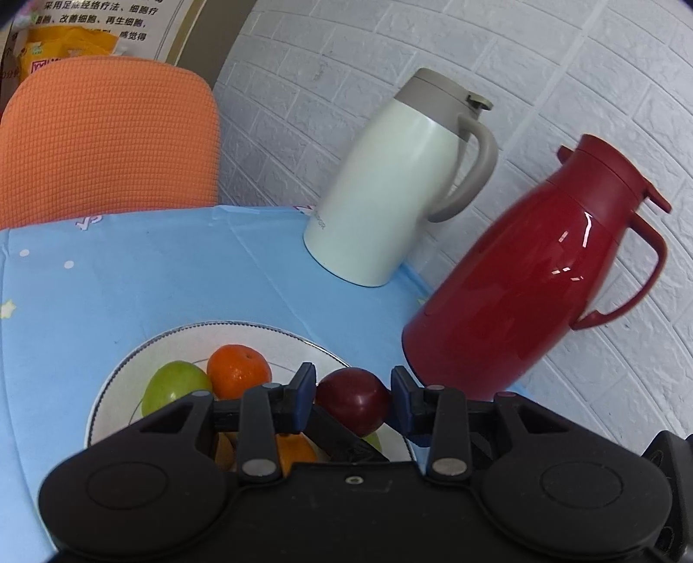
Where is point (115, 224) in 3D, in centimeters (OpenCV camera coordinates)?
(-24.1, -7.3, 25.0)

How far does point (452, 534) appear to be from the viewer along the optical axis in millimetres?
42

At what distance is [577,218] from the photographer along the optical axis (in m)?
0.212

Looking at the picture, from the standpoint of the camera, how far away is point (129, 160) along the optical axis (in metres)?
0.312

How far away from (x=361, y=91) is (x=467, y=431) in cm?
50.8

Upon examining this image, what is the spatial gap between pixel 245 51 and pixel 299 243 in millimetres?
606

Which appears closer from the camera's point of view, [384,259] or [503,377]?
[503,377]

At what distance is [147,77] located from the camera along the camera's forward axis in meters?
0.275

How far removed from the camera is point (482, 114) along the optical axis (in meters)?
0.338

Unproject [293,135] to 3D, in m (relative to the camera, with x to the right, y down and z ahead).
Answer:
(-0.117, -0.300, 0.536)

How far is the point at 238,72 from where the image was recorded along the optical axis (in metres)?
0.611

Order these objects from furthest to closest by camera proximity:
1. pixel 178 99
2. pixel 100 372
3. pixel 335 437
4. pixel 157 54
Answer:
pixel 157 54 → pixel 178 99 → pixel 100 372 → pixel 335 437

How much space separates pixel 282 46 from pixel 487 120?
477mm

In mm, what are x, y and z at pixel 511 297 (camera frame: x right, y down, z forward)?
(130, 0, 251)

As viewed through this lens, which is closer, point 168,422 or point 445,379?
point 168,422

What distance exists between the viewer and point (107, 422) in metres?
0.121

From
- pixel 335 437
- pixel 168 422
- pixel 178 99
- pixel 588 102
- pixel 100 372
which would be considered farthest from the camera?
pixel 178 99

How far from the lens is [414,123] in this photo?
0.283 m

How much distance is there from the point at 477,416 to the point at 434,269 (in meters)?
0.348

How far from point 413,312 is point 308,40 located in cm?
54.5

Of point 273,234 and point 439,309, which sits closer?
point 439,309

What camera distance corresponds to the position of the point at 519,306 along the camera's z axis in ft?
0.816

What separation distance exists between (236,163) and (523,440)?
75.0 cm
